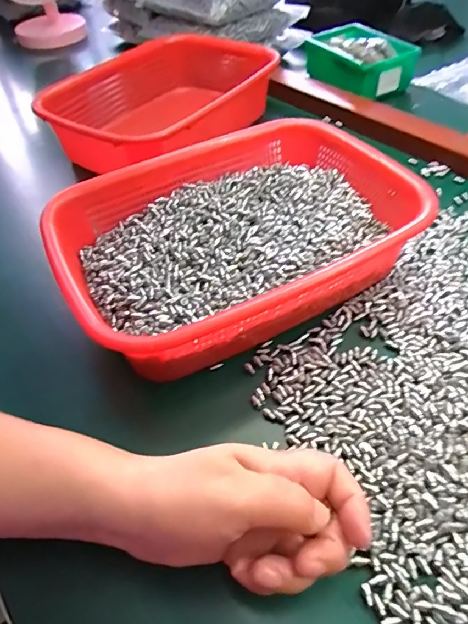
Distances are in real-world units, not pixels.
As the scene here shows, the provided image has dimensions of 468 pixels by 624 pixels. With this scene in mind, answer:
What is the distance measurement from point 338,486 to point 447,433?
9.9 centimetres

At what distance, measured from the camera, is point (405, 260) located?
1.291 ft

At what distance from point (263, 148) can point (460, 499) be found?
0.351m

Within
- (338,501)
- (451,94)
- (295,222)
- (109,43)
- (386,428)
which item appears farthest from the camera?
(109,43)

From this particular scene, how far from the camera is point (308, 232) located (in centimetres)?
36.5

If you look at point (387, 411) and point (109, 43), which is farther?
point (109, 43)

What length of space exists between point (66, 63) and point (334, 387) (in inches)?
35.55

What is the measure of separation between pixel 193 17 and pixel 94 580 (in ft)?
2.251

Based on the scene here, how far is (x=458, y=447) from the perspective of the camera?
0.879 feet

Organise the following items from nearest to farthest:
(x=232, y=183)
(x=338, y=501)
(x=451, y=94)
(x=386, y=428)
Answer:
1. (x=338, y=501)
2. (x=386, y=428)
3. (x=232, y=183)
4. (x=451, y=94)

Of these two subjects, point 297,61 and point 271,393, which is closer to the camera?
point 271,393

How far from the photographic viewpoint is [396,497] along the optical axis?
254 mm

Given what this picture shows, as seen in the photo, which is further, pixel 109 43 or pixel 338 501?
pixel 109 43

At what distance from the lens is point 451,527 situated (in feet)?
0.791

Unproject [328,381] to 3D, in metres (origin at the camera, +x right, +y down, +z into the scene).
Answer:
(0.068, 0.050, 0.315)

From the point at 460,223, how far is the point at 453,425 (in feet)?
0.753

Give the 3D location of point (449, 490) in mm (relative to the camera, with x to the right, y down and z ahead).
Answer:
(126, 105, 255)

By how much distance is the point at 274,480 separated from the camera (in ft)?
0.670

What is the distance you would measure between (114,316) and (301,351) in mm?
144

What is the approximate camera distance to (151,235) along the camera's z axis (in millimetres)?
369

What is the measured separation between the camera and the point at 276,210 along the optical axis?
39.8 centimetres

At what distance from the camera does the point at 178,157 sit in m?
0.410

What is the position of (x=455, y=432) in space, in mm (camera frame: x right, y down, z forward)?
(140, 76, 274)
